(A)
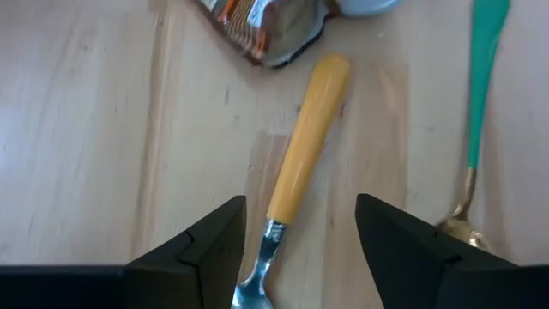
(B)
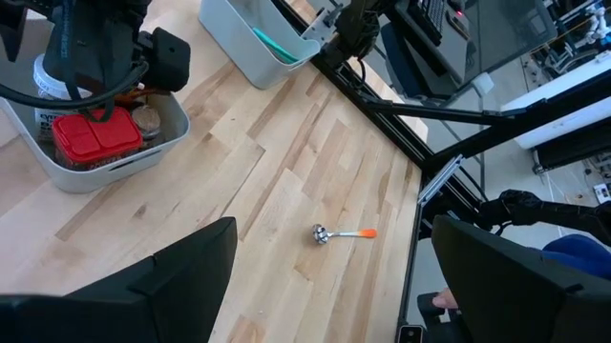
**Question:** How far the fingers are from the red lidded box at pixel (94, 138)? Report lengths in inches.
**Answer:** approximately 11.0 inches

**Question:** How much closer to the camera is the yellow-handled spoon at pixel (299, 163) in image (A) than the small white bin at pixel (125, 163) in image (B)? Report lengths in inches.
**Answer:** 7.0 inches

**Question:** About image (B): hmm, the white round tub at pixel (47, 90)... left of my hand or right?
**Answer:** left

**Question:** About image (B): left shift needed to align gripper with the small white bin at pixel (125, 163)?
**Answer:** yes

